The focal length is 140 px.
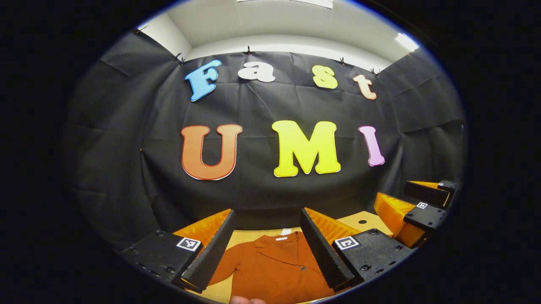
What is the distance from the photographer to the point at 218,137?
595 mm

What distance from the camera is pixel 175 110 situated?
58.3 centimetres

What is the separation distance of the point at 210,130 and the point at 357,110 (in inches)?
32.09

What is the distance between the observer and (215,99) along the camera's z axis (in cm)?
62.6

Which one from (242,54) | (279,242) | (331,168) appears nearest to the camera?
(279,242)

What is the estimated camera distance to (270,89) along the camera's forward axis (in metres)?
0.641

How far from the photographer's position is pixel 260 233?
22.20 inches

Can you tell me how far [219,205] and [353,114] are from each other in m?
0.879

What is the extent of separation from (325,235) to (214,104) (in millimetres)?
737

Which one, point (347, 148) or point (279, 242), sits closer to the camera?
point (279, 242)

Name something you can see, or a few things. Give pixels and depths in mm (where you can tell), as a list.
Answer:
- small white tag (286, 231): 575 mm
- rust-orange garment (275, 266)

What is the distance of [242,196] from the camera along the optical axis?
0.563m

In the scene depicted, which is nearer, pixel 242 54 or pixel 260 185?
pixel 260 185

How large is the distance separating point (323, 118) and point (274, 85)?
0.331 meters

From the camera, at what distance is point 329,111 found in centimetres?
62.0

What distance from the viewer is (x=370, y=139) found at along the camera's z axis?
0.604 m

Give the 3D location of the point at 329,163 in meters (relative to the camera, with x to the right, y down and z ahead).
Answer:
(0.279, 0.042, 0.584)

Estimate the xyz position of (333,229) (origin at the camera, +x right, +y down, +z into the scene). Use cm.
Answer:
(5.3, 7.0, 8.8)
